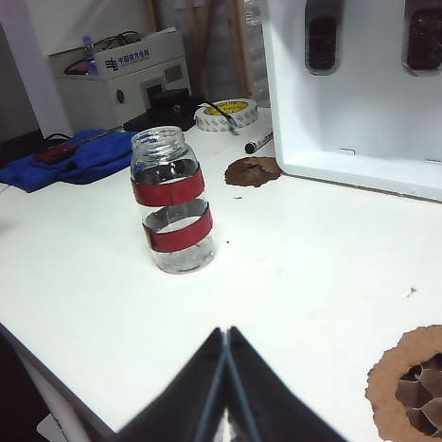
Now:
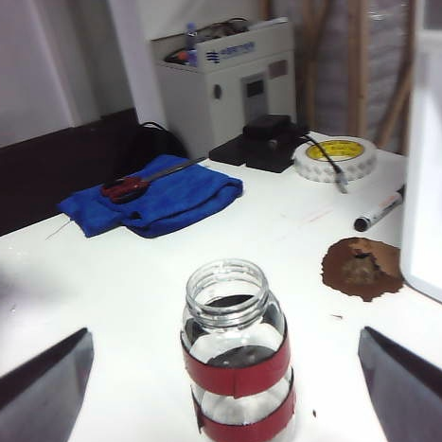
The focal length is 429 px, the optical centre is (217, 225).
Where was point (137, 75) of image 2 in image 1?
[37, 90]
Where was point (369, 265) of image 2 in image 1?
[258, 170]
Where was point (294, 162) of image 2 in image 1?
[196, 121]
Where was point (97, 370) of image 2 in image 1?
[63, 258]
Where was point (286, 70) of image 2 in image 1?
[180, 74]
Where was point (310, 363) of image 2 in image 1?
[222, 222]
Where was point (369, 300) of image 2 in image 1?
[258, 186]
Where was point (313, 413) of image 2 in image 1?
[227, 242]
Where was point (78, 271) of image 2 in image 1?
[27, 212]
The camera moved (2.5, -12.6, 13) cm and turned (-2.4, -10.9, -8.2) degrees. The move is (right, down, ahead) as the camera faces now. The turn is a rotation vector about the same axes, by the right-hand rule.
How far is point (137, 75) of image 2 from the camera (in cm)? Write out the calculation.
In image 1: (37, 90)
Lens distortion: small
Corrected for the turn = (37, 90) rotated by (2.4, 10.9, 8.2) degrees = (146, 60)
Shift in y = 60 - 75 = -15 px
Pixels from centre = 60 - 225 = -165 px
Depth = (focal length * move down - pixels from centre * move ahead) / shift = (429 * (-12.6) - (-165) * 13) / (-15) = (-5405.4 - (-2145)) / (-15) = -3260.4 / (-15) = 217.4 cm
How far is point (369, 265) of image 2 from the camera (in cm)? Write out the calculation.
In image 1: (258, 170)
Lens distortion: small
Corrected for the turn = (258, 170) rotated by (2.4, 10.9, 8.2) degrees = (352, 162)
Shift in y = 162 - 265 = -103 px
Pixels from centre = 162 - 225 = -63 px
Depth = (focal length * move down - pixels from centre * move ahead) / shift = (429 * (-12.6) - (-63) * 13) / (-103) = (-5405.4 - (-819)) / (-103) = -4586.4 / (-103) = 44.5 cm
